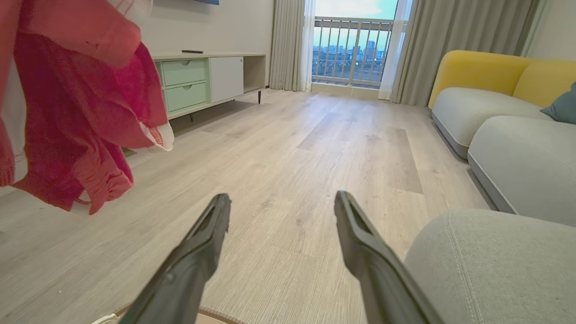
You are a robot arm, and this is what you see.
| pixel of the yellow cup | no yellow cup visible |
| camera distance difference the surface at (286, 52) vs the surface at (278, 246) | 9.4 ft |
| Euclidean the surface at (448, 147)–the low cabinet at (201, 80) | 6.0 ft |
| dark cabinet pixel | not in frame |
